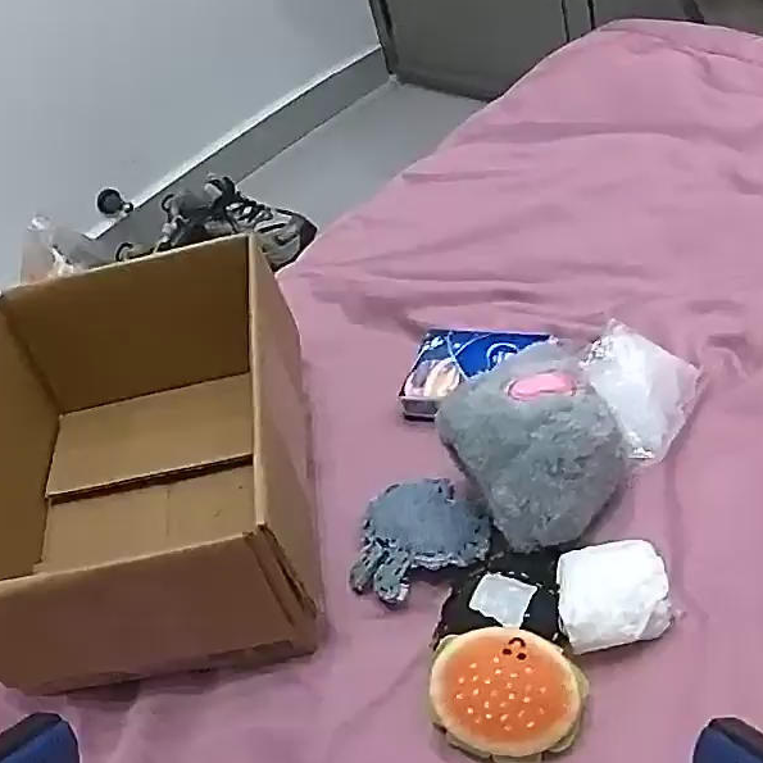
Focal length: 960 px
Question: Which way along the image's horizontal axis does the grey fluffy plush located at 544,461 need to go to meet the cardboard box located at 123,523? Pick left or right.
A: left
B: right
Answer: A

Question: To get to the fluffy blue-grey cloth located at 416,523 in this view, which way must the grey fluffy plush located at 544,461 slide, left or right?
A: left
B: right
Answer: A

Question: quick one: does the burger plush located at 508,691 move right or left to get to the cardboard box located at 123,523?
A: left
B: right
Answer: A

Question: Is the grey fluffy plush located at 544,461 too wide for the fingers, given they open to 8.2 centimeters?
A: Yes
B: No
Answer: B

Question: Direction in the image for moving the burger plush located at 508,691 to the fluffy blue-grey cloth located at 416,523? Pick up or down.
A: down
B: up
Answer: B

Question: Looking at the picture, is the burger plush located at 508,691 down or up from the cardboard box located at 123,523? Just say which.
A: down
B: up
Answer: A

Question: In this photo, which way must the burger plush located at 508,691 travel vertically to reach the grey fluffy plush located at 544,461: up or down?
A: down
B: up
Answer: B

